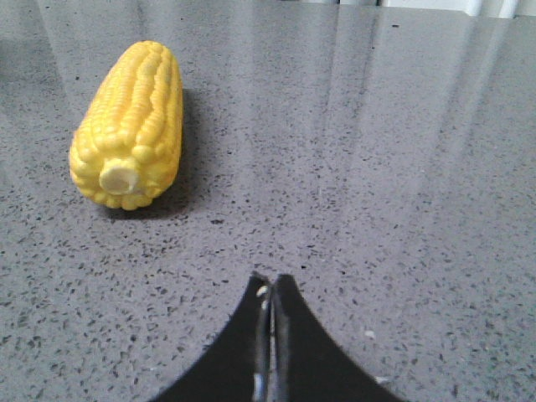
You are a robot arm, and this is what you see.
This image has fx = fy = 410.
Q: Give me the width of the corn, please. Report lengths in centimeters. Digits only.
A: 5.4
